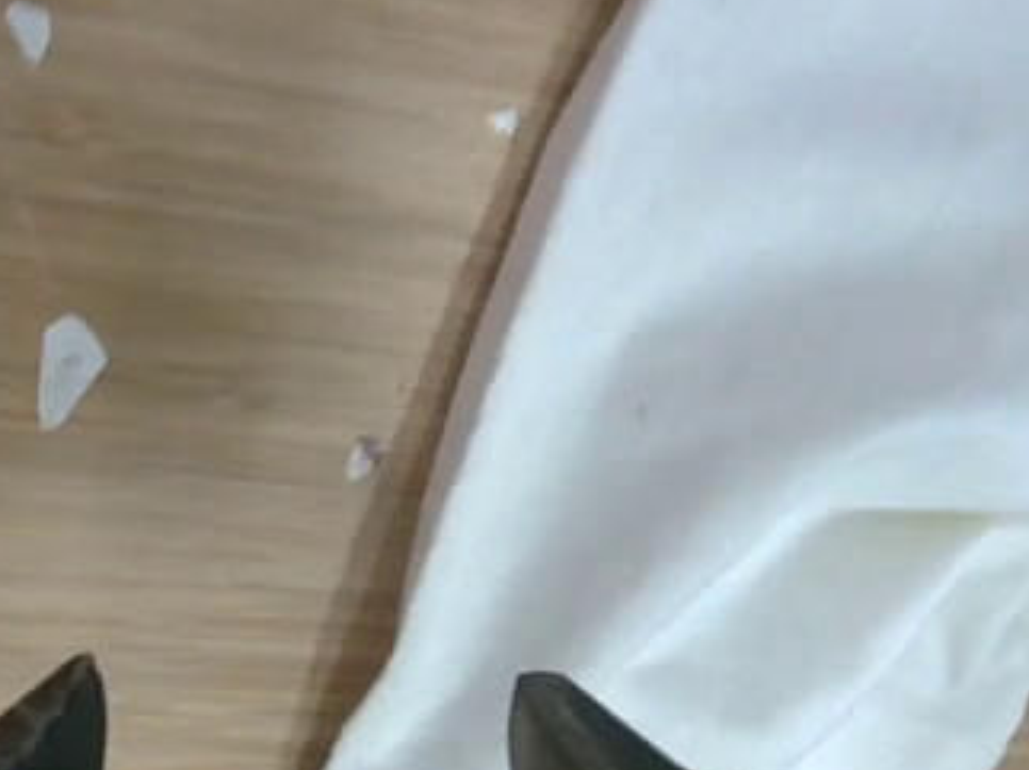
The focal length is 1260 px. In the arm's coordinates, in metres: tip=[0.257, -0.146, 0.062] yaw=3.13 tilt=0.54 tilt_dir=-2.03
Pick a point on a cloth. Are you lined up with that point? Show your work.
Cloth: at (928, 298)
Going straight down, the gripper lands at: (236, 536)
Offset right in the image ~ 0.098 m
Offset up in the image ~ 0.037 m
Image right, in the arm's axes = (cos(yaw), sin(yaw)) = (cos(3.13), sin(3.13)) = (-1.000, 0.012)
Image up, in the arm's axes = (-sin(yaw), cos(yaw)) = (-0.012, -1.000)
Move = offset right * image right + offset up * image up = 0.098 * (-1.000, 0.012) + 0.037 * (-0.012, -1.000) = (-0.098, -0.036) m
Goal = tip + move = (0.257, -0.146) + (-0.098, -0.036) = (0.159, -0.182) m
Distance to move = sqrt((-0.098)**2 + (-0.036)**2) = 0.104 m
Lined up (within 0.02 m)? 0.104 >= 0.02, so no
